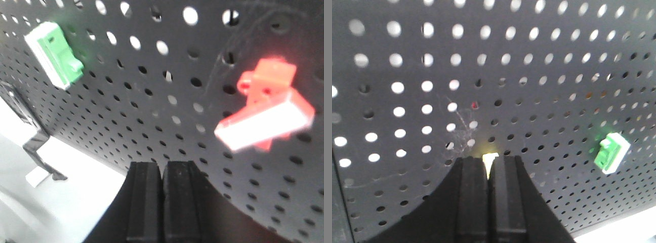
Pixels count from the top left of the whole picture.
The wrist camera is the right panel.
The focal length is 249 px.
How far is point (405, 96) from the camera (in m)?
0.15
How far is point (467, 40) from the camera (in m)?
0.14
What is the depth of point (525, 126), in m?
0.20
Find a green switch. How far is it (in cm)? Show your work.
Pixel: (610, 153)
Edges: (600, 168), (620, 135)
Apparent size = sqrt((620 - 600)^2 + (168 - 135)^2) = 39 px
Physical size: about 3.9 cm
Depth = focal length * physical size / apparent size = 249 * 3.9 / 39 = 24.9 cm
